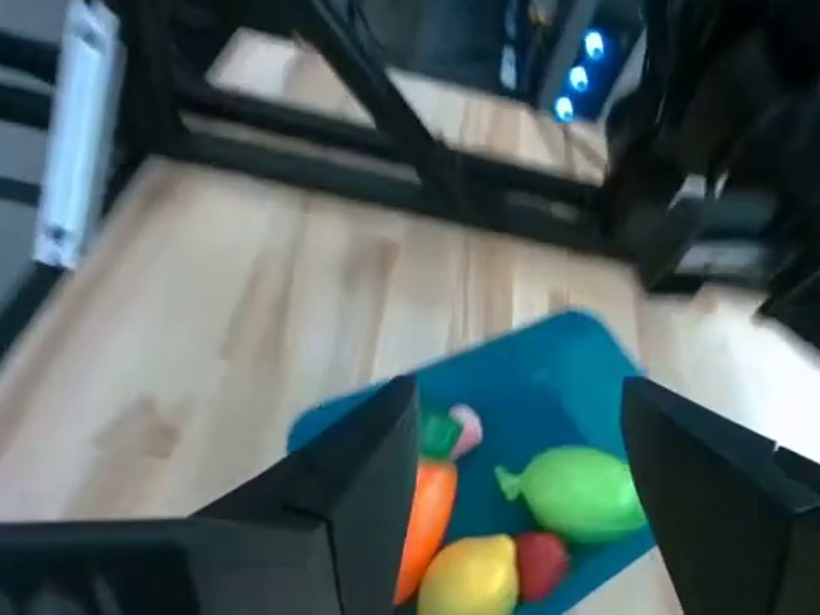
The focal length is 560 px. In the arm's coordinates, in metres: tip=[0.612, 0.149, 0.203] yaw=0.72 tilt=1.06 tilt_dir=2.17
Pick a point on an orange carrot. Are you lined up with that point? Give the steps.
Orange carrot: pixel (438, 477)
Where the gripper would land if lowered straight down: (420, 589)
Gap right in the image ~ 0.004 m
Gap up in the image ~ 0.048 m
Image right, in the arm's axes = (cos(yaw), sin(yaw)) = (cos(0.72), sin(0.72)) = (0.752, 0.659)
Image up, in the arm's axes = (-sin(yaw), cos(yaw)) = (-0.659, 0.752)
Move = gap right * image right + gap up * image up = 0.004 * (0.752, 0.659) + 0.048 * (-0.659, 0.752) = (-0.029, 0.039) m
Target = tip + move = (0.612, 0.149) + (-0.029, 0.039) = (0.583, 0.188) m
Length of the move = sqrt((-0.029)**2 + 0.039**2) = 0.049 m
Lined up (within 0.02 m)? 0.049 >= 0.02, so no
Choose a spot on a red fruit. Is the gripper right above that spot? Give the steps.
Red fruit: pixel (540, 547)
Where the gripper would land if lowered straight down: (420, 589)
Gap right in the image ~ 0.057 m
Gap up in the image ~ 0.023 m
Image right, in the arm's axes = (cos(yaw), sin(yaw)) = (cos(0.72), sin(0.72)) = (0.752, 0.659)
Image up, in the arm's axes = (-sin(yaw), cos(yaw)) = (-0.659, 0.752)
Move = gap right * image right + gap up * image up = 0.057 * (0.752, 0.659) + 0.023 * (-0.659, 0.752) = (0.028, 0.055) m
Target = tip + move = (0.612, 0.149) + (0.028, 0.055) = (0.640, 0.204) m
Length of the move = sqrt(0.028**2 + 0.055**2) = 0.062 m
Lined up (within 0.02 m)? 0.062 >= 0.02, so no
